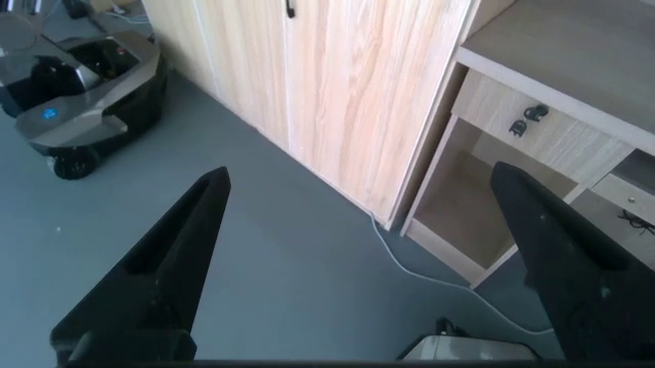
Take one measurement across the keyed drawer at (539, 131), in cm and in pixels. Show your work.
Actual size ≈ 10.0 cm
Endpoints: (527, 155), (552, 106)
Size in pixels = sqrt((552 - 527)^2 + (155 - 106)^2) = 55 px
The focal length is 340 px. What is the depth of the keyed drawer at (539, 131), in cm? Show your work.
Distance = focal length * actual size / size in pixels = 340 * 10.0 / 55 = 61.8 cm
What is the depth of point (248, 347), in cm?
89.2
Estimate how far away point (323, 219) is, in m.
1.141
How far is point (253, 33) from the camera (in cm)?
90.4
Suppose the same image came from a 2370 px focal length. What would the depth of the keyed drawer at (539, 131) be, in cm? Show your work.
Distance = focal length * actual size / size in pixels = 2370 * 10.0 / 55 = 430.9 cm
